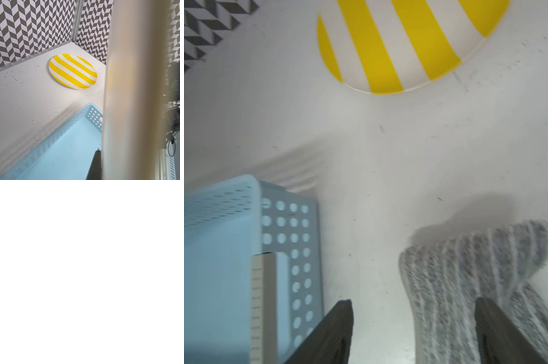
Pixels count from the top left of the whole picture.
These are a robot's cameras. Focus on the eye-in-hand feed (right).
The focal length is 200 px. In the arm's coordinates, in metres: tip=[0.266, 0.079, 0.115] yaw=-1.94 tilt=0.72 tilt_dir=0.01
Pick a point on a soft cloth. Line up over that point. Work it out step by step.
Soft cloth: pixel (473, 258)
Spot straight below the gripper: (423, 271)
Gap right in the picture ≈ 0.039 m
Gap up in the picture ≈ 0.012 m
Picture right, in the arm's axes = (cos(yaw), sin(yaw)) = (cos(-1.94), sin(-1.94)) = (-0.361, -0.933)
Picture up, in the arm's axes = (-sin(yaw), cos(yaw)) = (0.933, -0.361)
Move = gap right · picture right + gap up · picture up = 0.039 · (-0.361, -0.933) + 0.012 · (0.933, -0.361) = (-0.003, -0.041) m
Target = tip + move = (0.266, 0.079) + (-0.003, -0.041) = (0.263, 0.038) m
Length of the move = √((-0.003)² + (-0.041)²) = 0.041 m
Already lined up (within 0.02 m)? 0.041 ≥ 0.02, so no
